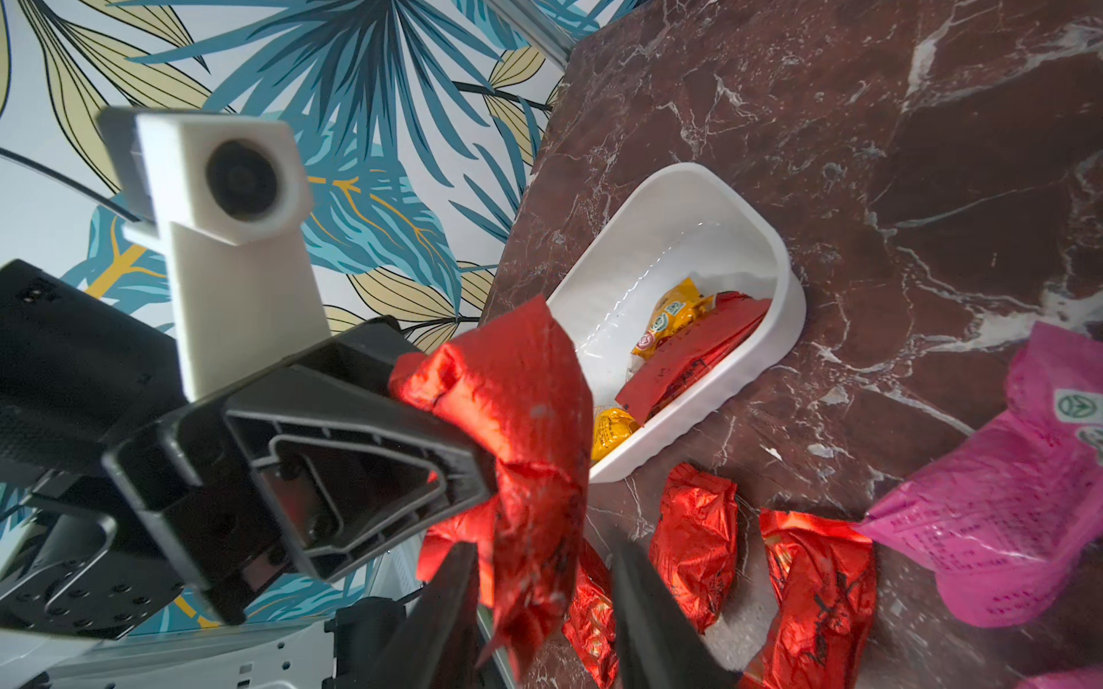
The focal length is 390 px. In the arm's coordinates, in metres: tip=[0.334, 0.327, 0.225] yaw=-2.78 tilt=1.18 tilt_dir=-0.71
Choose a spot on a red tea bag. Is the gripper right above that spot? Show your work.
Red tea bag: pixel (500, 381)
Where the gripper would land: (545, 560)
Error right in the image ≈ 0.002 m
Error up in the image ≈ 0.039 m
Image right, in the arm's axes = (cos(yaw), sin(yaw)) = (cos(-2.78), sin(-2.78)) = (-0.935, -0.354)
Image up, in the arm's axes = (-sin(yaw), cos(yaw)) = (0.354, -0.935)
Move = error right × image right + error up × image up = 0.002 × (-0.935, -0.354) + 0.039 × (0.354, -0.935) = (0.012, -0.037) m
Goal = tip + move = (0.334, 0.327) + (0.012, -0.037) = (0.346, 0.290) m
Distance to move = √(0.012² + (-0.037)²) = 0.039 m
Lined up (within 0.02 m)? 0.039 ≥ 0.02, so no
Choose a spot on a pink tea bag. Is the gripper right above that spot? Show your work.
Pink tea bag: pixel (994, 515)
Where the gripper would land: (545, 560)
Error right in the image ≈ 0.071 m
Error up in the image ≈ 0.015 m
Image right, in the arm's axes = (cos(yaw), sin(yaw)) = (cos(-2.78), sin(-2.78)) = (-0.935, -0.354)
Image up, in the arm's axes = (-sin(yaw), cos(yaw)) = (0.354, -0.935)
Move = error right × image right + error up × image up = 0.071 × (-0.935, -0.354) + 0.015 × (0.354, -0.935) = (-0.061, -0.039) m
Goal = tip + move = (0.334, 0.327) + (-0.061, -0.039) = (0.273, 0.288) m
Distance to move = √((-0.061)² + (-0.039)²) = 0.072 m
Lined up (within 0.02 m)? 0.072 ≥ 0.02, so no
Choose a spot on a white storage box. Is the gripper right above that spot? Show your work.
White storage box: pixel (683, 228)
Where the gripper would land: (545, 560)
Error right in the image ≈ -0.037 m (measured parallel to the ground, though from here the point appears right of the landing spot)
Error up in the image ≈ 0.241 m
Image right, in the arm's axes = (cos(yaw), sin(yaw)) = (cos(-2.78), sin(-2.78)) = (-0.935, -0.354)
Image up, in the arm's axes = (-sin(yaw), cos(yaw)) = (0.354, -0.935)
Move = error right × image right + error up × image up = -0.037 × (-0.935, -0.354) + 0.241 × (0.354, -0.935) = (0.120, -0.212) m
Goal = tip + move = (0.334, 0.327) + (0.120, -0.212) = (0.454, 0.115) m
Distance to move = √(0.120² + (-0.212)²) = 0.244 m
Lined up (within 0.02 m)? 0.244 ≥ 0.02, so no
